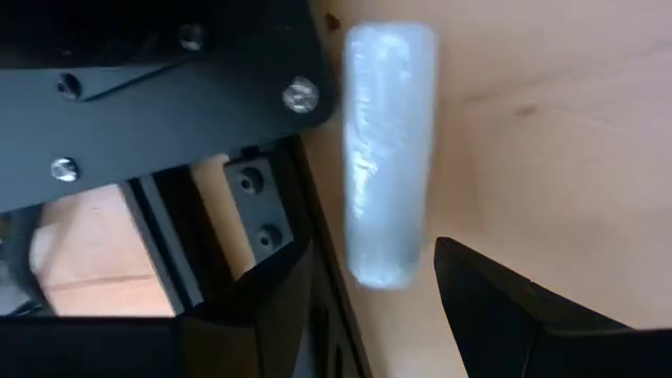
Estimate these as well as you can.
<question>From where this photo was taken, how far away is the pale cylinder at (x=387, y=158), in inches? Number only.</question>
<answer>4.3</answer>
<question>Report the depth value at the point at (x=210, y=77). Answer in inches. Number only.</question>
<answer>4.3</answer>
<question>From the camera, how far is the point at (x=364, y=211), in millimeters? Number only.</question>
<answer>117</answer>
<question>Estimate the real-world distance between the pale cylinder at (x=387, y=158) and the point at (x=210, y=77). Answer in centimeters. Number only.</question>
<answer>6.2</answer>
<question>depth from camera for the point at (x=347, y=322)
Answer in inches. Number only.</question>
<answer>5.8</answer>
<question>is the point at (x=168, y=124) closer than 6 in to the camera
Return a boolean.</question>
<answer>true</answer>
